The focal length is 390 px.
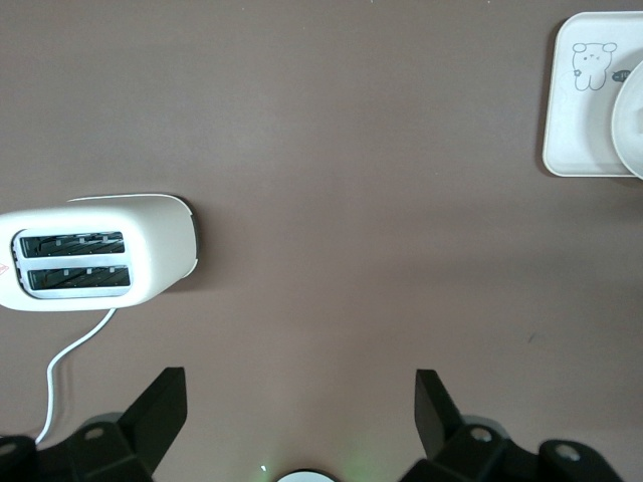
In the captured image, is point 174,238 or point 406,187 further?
point 406,187

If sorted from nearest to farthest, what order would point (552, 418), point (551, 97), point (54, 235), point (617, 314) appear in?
point (54, 235), point (551, 97), point (617, 314), point (552, 418)

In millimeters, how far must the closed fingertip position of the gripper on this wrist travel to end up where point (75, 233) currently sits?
427

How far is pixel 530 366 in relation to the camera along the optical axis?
64.5 centimetres

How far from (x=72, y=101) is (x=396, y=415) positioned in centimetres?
72.5

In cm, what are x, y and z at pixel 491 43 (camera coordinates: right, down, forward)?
(23.7, -28.7, 54.8)

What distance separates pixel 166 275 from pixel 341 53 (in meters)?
0.395

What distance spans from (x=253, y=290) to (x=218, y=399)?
212 mm

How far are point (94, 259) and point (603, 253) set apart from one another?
2.409ft

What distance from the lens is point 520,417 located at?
2.180 feet

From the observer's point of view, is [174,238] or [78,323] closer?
[174,238]

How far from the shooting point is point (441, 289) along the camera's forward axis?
2.046 feet

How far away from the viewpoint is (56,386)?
68.3 cm

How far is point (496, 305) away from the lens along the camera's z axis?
62.6cm

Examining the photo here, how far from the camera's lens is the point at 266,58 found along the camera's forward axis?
56.3 cm

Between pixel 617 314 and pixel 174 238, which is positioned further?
pixel 617 314

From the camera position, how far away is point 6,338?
667mm

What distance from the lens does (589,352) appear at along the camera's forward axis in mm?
637

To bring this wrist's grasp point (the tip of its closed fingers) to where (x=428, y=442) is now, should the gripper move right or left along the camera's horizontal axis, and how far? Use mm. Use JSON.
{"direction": "right", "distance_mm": 45}

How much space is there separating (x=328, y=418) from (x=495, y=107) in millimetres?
570

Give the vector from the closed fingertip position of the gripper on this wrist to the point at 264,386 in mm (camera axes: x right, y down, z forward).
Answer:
(-93, 180, 505)

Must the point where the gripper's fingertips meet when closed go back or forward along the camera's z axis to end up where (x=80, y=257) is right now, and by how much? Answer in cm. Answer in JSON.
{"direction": "forward", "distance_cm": 32.8}

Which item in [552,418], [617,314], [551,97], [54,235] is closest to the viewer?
[54,235]

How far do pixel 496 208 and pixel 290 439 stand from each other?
0.525 metres

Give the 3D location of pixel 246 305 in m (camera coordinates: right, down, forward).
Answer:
(-0.128, 0.099, 0.641)

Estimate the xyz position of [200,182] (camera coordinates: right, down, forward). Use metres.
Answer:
(-0.192, -0.098, 0.602)

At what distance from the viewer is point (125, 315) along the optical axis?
0.652 meters
